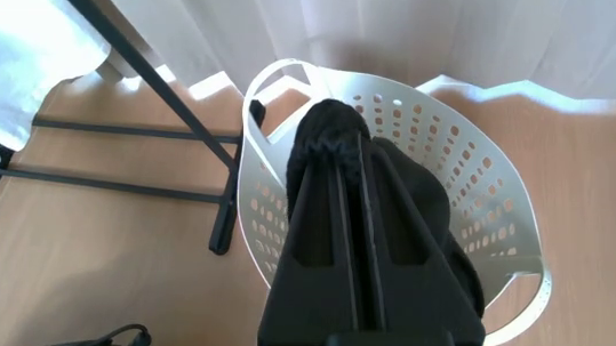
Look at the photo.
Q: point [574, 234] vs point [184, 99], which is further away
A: point [184, 99]
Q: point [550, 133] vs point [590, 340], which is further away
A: point [550, 133]
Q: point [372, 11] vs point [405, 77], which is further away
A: point [405, 77]
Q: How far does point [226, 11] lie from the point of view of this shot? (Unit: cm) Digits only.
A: 76.0
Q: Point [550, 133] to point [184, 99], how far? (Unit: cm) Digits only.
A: 94.5
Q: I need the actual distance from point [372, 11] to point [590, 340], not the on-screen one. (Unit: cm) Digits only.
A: 74.2
